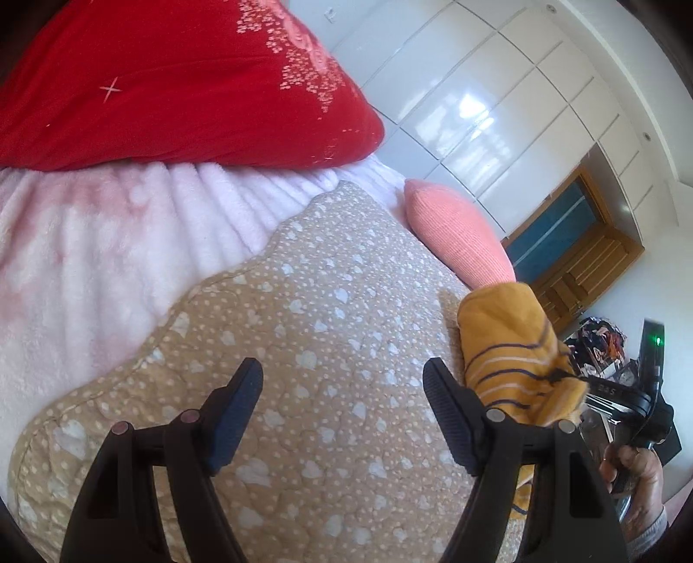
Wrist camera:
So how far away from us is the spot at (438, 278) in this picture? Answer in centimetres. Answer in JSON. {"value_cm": 49.6}
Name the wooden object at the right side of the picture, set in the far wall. An open wooden door
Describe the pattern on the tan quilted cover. The tan quilted cover has a pattern of small white hearts and dots.
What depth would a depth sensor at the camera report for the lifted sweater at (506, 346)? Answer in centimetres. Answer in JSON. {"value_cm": 29.1}
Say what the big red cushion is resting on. The big red cushion is resting on a fluffy pale pink blanket.
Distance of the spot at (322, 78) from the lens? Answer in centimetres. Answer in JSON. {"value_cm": 24.9}
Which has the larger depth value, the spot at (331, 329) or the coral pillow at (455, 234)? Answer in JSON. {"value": "coral pillow at (455, 234)"}
